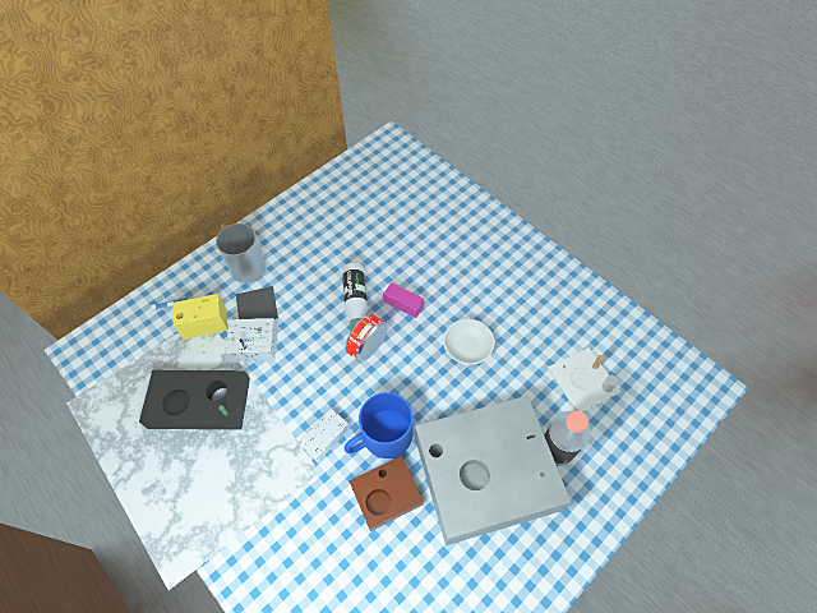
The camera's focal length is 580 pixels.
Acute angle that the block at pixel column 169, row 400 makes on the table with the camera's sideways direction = 1°
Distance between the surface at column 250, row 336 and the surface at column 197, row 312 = 11 centimeters
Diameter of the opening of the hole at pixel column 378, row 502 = 4 centimeters
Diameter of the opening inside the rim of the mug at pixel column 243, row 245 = 7 centimeters
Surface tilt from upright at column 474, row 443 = 90°
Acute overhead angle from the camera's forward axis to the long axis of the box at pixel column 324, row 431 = 41°
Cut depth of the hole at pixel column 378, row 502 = 2 centimeters
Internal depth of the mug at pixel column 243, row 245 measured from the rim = 9 centimeters
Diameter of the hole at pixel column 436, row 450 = 2 centimeters
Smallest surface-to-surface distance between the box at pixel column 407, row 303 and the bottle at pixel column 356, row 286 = 3 centimeters
